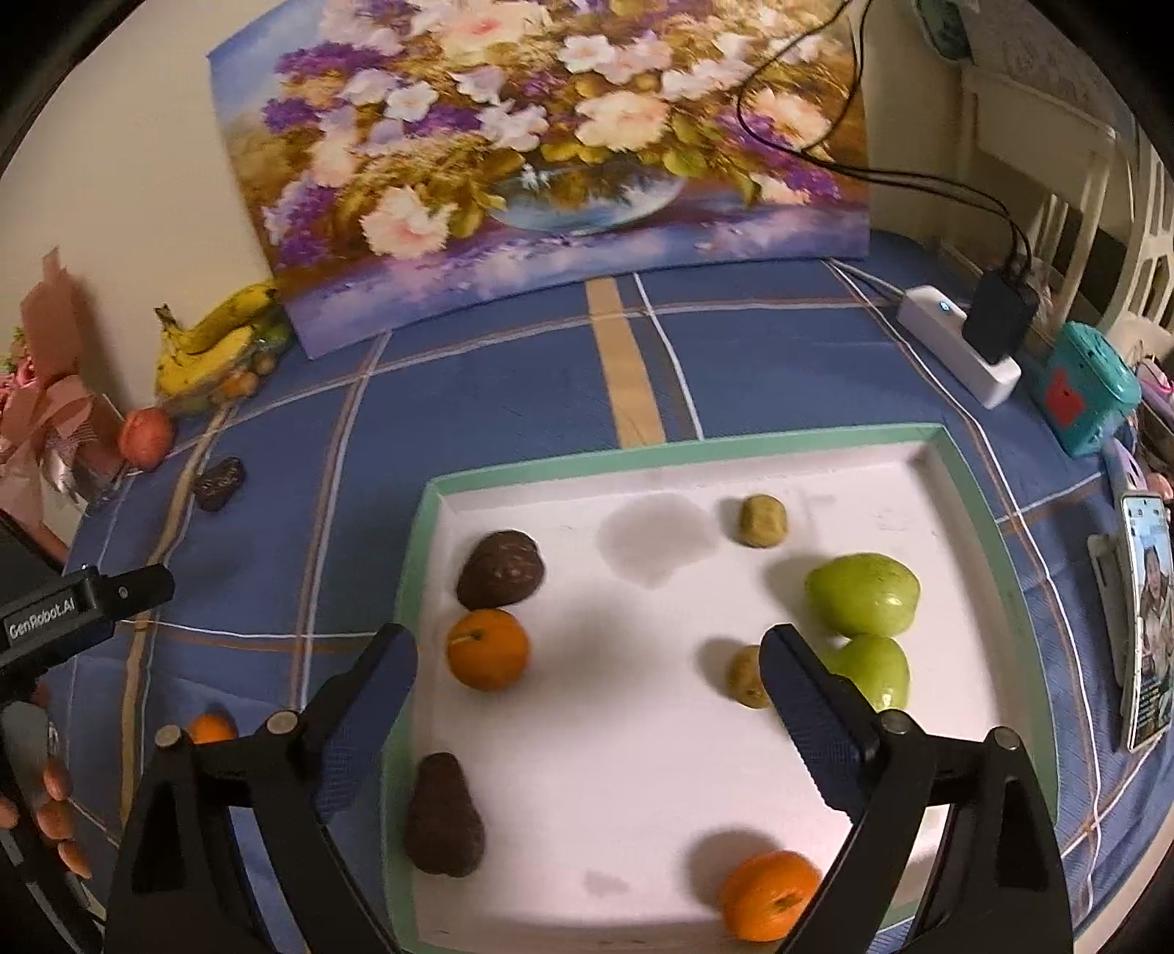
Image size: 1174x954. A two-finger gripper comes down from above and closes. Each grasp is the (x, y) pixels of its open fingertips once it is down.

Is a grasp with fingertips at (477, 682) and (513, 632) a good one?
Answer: No

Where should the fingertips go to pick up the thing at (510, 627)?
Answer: [[457, 707], [533, 605]]

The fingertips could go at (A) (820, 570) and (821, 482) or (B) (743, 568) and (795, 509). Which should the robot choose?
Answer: B

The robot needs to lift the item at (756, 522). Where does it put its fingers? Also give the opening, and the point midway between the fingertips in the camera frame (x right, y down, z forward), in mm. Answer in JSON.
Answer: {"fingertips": [[716, 514], [803, 546]], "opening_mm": 46, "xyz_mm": [84, 13, 204]}

